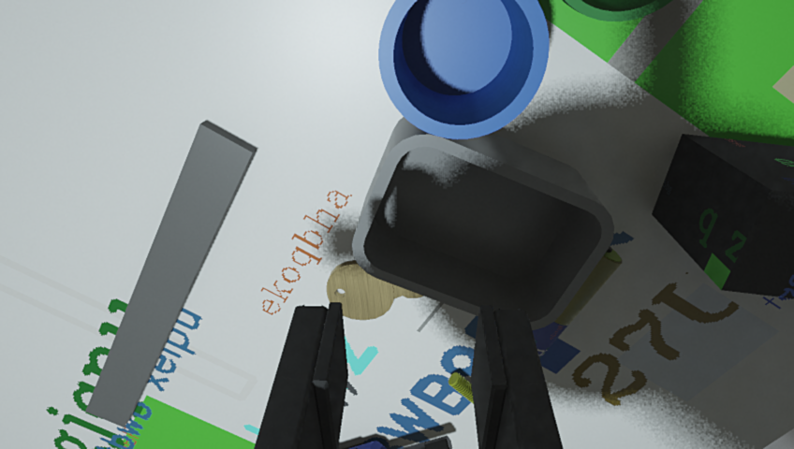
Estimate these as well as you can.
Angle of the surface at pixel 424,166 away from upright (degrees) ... 90 degrees
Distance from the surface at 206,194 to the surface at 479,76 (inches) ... 3.8 inches
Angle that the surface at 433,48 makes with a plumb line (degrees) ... 90 degrees
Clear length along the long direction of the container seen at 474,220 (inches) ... 2.4 inches
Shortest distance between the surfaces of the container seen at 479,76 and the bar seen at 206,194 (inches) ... 2.1 inches
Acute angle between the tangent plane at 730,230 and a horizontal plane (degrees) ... 90 degrees
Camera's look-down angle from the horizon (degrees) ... 63 degrees
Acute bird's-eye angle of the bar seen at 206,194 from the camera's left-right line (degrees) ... 60 degrees
